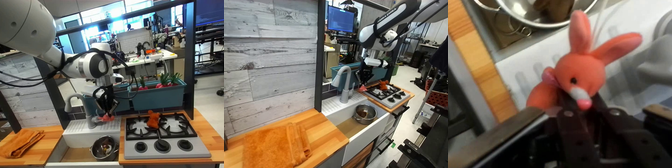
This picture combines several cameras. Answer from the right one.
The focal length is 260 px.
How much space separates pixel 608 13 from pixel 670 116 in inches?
4.90

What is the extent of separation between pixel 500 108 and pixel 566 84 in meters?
0.103

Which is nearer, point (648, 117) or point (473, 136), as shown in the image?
point (648, 117)

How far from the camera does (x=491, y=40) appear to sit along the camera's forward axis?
10.44 inches

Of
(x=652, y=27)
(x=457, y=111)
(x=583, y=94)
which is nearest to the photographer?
(x=583, y=94)

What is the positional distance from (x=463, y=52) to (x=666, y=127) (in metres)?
0.164

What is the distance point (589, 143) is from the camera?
0.324ft

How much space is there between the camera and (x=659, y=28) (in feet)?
0.752

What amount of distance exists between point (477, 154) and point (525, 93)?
137 millimetres

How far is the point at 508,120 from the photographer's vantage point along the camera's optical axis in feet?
0.392

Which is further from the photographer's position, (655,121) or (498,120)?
(498,120)

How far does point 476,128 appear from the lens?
0.210m

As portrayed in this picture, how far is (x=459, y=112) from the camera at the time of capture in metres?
0.205

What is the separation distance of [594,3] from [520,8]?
75mm

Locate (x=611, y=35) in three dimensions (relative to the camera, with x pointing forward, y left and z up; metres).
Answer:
(0.229, -0.044, 0.043)

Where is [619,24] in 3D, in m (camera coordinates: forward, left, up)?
(0.227, -0.051, 0.052)

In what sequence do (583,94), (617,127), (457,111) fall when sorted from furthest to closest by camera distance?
1. (457,111)
2. (583,94)
3. (617,127)

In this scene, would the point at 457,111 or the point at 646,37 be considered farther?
the point at 646,37

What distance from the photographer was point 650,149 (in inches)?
3.83

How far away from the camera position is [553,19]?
0.834 feet

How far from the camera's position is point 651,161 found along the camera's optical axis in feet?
0.296

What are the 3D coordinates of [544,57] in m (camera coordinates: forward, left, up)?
(0.225, 0.013, 0.024)
